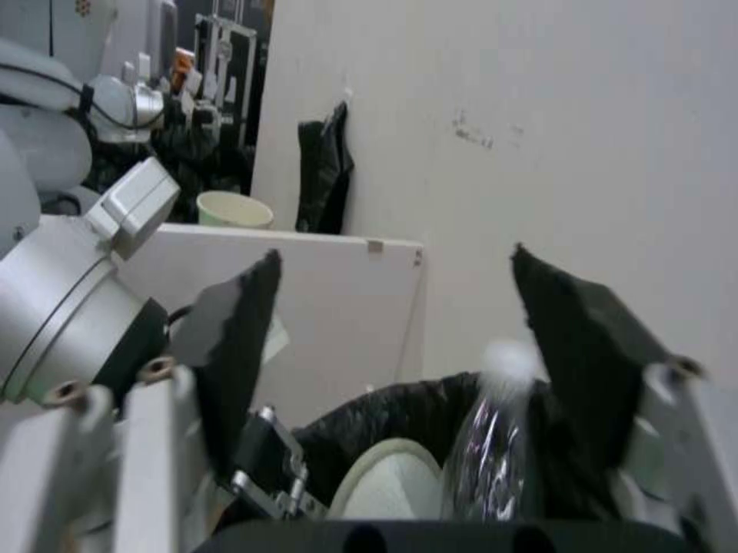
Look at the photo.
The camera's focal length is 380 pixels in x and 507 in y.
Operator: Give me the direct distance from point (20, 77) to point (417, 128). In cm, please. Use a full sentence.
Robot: Going straight from point (20, 77) to point (417, 128) covers 86.1 cm.
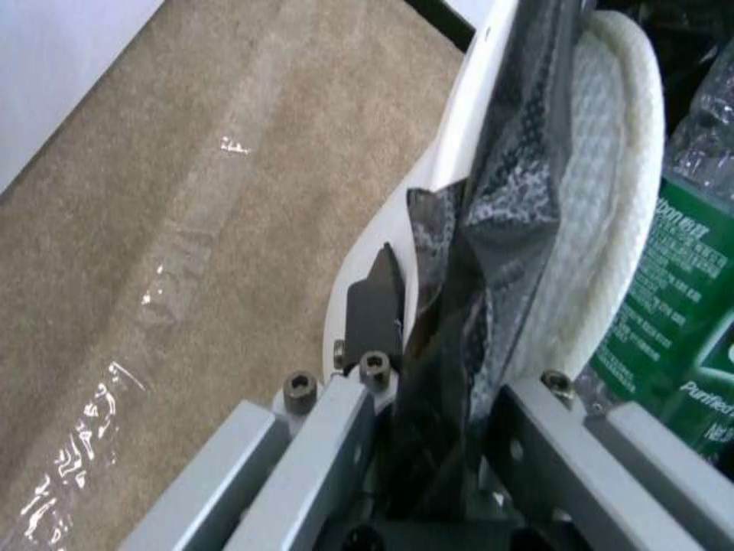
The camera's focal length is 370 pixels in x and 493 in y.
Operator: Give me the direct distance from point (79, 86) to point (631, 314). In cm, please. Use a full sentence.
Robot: Going straight from point (79, 86) to point (631, 314) covers 57.9 cm.
